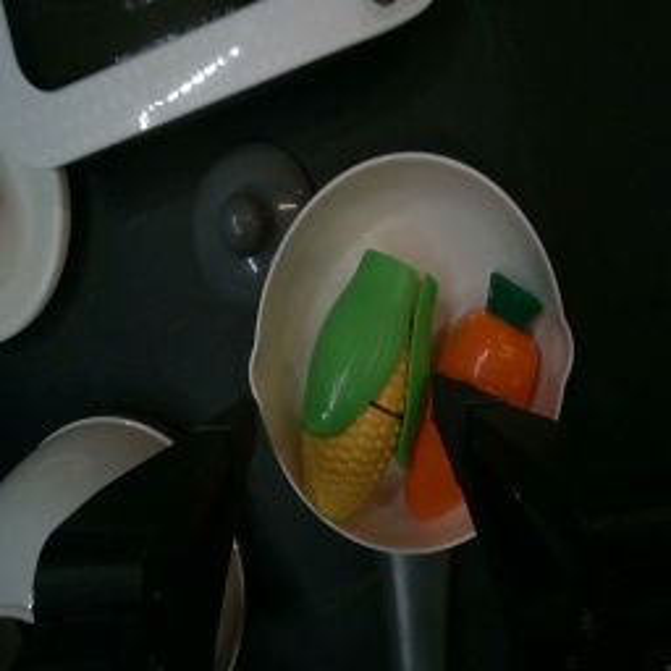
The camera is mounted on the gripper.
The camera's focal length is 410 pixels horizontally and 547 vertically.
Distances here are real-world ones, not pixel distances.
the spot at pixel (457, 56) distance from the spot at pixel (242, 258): 0.119 m
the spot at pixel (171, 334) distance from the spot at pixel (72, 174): 0.077 m
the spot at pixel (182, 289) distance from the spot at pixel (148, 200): 0.036 m
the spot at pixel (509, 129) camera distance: 0.185 m
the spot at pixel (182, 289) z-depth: 0.206 m
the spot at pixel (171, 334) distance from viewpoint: 0.210 m
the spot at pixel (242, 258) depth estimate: 0.190 m
